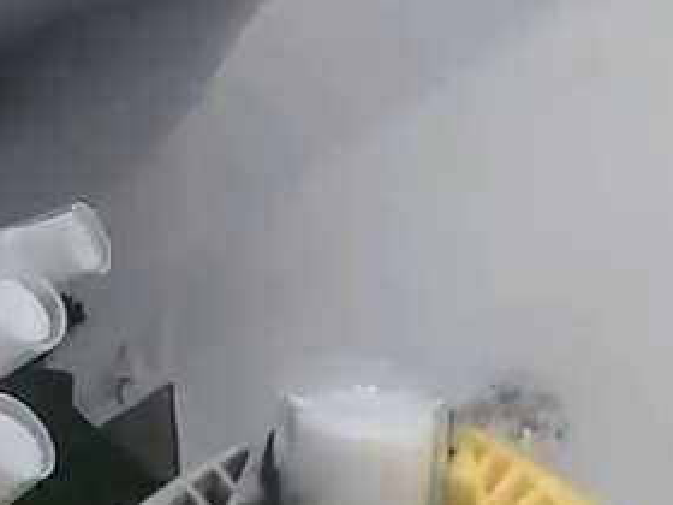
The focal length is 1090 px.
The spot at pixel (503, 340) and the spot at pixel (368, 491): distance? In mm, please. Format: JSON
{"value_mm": 1140}
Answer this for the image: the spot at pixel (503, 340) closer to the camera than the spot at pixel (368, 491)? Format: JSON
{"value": false}
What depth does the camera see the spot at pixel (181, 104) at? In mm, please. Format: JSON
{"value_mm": 755}
